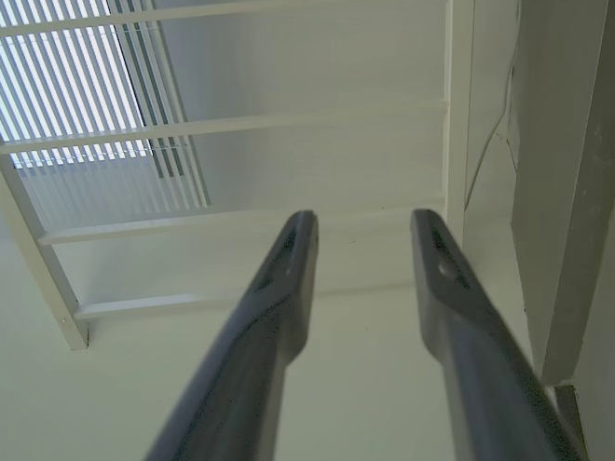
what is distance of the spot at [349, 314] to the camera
The depth of the spot at [349, 314] is 104.6 centimeters.

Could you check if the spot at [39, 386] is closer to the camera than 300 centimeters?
yep

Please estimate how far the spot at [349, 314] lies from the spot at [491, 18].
Taking depth into account, the spot at [349, 314] and the spot at [491, 18] are 70.1 centimeters apart.

